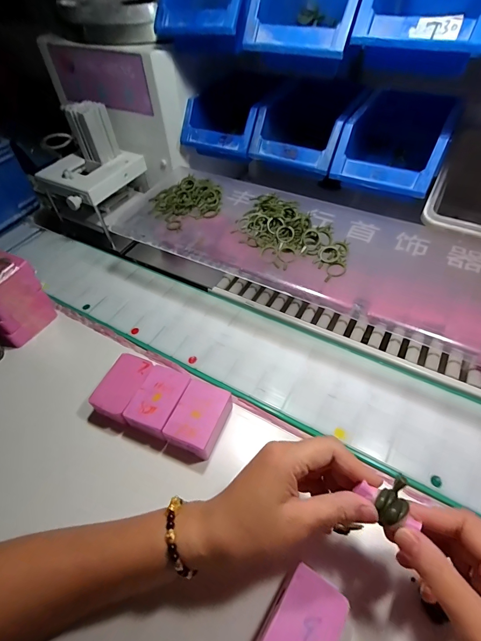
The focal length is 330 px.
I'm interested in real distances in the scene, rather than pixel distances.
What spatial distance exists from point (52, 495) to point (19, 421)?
0.140 m

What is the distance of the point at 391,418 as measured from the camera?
35.5cm

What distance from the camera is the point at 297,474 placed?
0.781ft

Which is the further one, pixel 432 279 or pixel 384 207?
pixel 384 207

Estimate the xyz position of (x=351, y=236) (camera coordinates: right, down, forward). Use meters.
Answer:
(0.135, -0.103, 0.406)

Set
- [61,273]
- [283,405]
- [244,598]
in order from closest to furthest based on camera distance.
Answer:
[244,598] < [283,405] < [61,273]

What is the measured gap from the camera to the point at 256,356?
1.342 ft

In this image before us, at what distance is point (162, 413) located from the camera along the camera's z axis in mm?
345

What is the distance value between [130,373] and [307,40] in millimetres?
416

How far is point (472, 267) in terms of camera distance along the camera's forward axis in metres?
0.359

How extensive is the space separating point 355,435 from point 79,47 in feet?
2.161

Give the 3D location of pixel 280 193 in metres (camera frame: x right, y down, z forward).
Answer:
(0.052, -0.168, 0.439)

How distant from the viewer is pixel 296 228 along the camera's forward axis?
393 millimetres

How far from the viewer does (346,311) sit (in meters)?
0.451

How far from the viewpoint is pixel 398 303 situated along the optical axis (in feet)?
1.419

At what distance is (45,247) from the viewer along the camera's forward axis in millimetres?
567

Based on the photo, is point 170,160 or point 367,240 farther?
point 170,160

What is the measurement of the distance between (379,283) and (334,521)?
0.304m

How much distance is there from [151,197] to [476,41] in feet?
1.301

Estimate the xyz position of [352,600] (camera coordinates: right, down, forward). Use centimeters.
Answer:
(9.0, 22.6, 26.7)

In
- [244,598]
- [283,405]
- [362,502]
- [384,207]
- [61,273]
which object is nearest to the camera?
[362,502]

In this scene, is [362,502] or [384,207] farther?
[384,207]

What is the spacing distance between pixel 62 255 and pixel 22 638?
1.568ft
